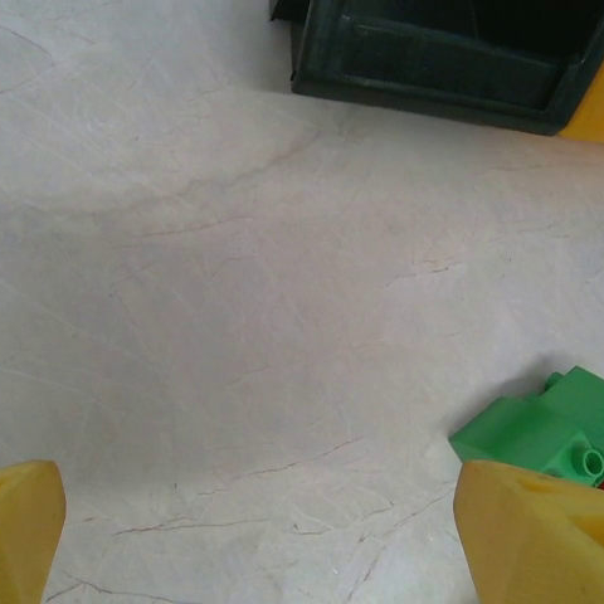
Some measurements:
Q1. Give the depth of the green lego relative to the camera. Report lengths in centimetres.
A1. 17.3 centimetres

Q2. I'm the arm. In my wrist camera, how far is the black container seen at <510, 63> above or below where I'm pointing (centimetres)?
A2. Up: 7.3 centimetres

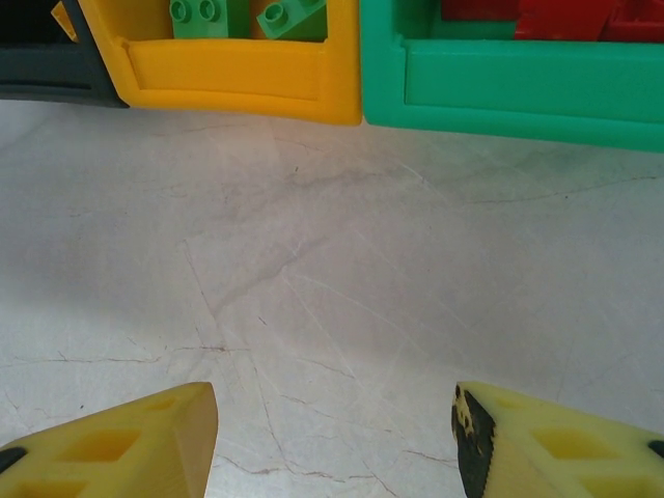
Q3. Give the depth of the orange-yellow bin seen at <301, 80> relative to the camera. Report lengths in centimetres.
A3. 15.1 centimetres

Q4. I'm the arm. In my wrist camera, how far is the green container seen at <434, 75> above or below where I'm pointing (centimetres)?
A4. Up: 6.5 centimetres

